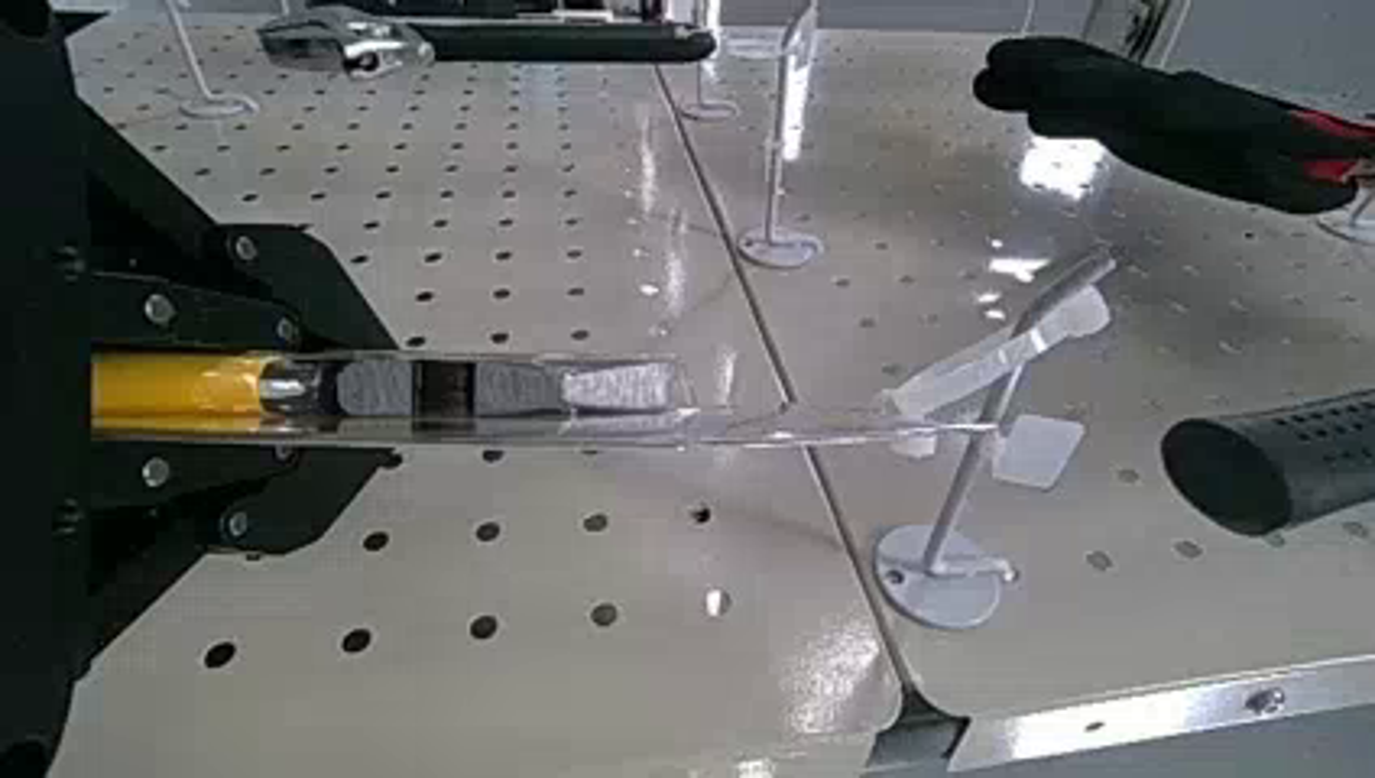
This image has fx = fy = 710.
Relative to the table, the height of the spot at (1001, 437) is 6.1 cm.
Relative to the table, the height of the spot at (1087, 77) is 8.5 cm.
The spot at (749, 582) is 0.0 cm above the table.
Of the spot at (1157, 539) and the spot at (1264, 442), the spot at (1264, 442) is higher.
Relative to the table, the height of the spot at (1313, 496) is 7.2 cm.
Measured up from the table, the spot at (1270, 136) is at 7.3 cm.
